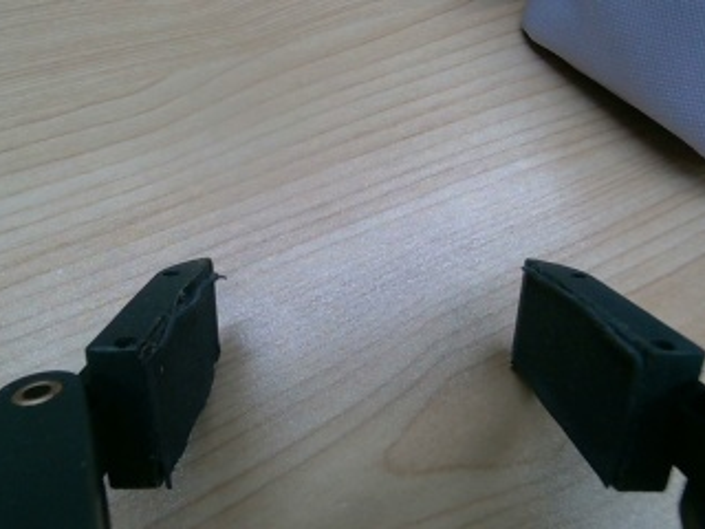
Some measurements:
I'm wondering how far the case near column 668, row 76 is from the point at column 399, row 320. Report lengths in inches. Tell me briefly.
They're about 3.7 in apart.
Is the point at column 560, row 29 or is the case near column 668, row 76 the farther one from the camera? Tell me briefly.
The point at column 560, row 29 is further.
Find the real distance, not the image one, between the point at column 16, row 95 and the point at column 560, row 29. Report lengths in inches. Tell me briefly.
6.7 in or so.
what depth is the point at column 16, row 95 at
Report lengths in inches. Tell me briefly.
About 5.6 in.
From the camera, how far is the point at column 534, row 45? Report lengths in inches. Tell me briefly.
That's 6.5 in.
